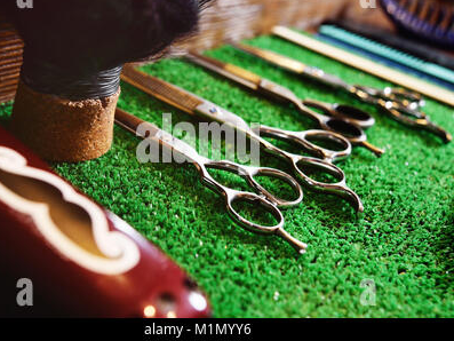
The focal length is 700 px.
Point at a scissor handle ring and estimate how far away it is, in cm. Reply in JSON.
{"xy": [255, 184], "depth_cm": 33.1}
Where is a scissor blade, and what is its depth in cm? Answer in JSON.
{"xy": [183, 98], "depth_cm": 38.9}
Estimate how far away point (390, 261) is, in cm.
32.2
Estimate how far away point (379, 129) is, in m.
0.420
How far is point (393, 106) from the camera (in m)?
0.434
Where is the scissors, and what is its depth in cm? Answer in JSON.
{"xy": [256, 136], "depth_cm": 36.6}
